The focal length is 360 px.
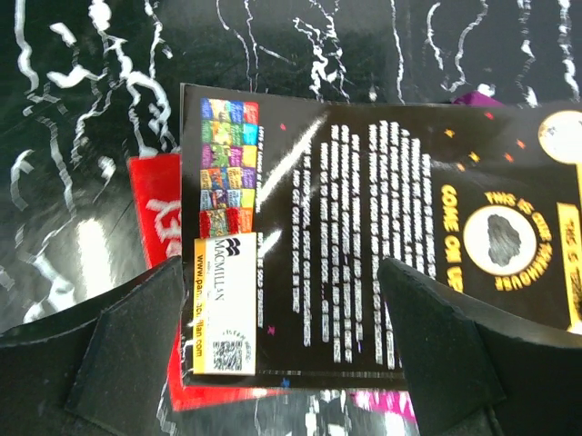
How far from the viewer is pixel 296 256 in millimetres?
147

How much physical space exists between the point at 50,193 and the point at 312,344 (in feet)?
0.480

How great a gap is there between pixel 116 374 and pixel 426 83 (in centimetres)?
22.5

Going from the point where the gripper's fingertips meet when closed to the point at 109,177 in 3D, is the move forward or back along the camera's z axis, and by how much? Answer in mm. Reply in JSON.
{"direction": "forward", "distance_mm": 31}

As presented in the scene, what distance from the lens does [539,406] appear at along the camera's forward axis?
6.1 centimetres

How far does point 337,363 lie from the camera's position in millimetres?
146

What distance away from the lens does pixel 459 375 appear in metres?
0.085

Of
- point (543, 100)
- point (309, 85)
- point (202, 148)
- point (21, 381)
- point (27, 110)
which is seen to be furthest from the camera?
point (543, 100)

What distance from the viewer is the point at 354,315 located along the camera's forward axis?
0.481ft

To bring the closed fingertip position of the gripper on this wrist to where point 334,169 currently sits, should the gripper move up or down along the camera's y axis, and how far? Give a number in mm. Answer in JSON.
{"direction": "up", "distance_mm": 41}

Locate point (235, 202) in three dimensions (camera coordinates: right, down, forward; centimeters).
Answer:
(-2.3, -0.8, 14.4)

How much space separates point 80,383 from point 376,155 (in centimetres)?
12.6

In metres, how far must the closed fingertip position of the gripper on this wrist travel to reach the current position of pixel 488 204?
0.090

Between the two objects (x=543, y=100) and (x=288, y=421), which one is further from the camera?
(x=543, y=100)

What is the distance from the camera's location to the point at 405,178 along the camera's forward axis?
0.149 metres

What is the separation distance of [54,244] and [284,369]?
130 millimetres

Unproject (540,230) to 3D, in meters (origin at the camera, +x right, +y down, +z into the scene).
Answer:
(0.108, 0.004, 0.152)

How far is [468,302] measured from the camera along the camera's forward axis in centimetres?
9.6

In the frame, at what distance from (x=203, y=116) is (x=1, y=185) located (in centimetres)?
11.0

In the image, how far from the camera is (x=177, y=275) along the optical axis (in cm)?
13.4

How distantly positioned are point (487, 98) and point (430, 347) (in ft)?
0.556

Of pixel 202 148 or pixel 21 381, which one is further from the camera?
pixel 202 148

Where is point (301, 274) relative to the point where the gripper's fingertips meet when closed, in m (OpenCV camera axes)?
(0.006, 0.003, -0.003)

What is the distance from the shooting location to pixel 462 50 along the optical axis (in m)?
0.228

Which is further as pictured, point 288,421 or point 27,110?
point 288,421

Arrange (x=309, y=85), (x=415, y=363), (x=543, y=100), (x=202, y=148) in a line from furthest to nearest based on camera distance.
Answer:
1. (x=543, y=100)
2. (x=309, y=85)
3. (x=202, y=148)
4. (x=415, y=363)

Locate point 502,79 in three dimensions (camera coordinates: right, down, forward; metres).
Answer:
(0.143, -0.097, 0.238)
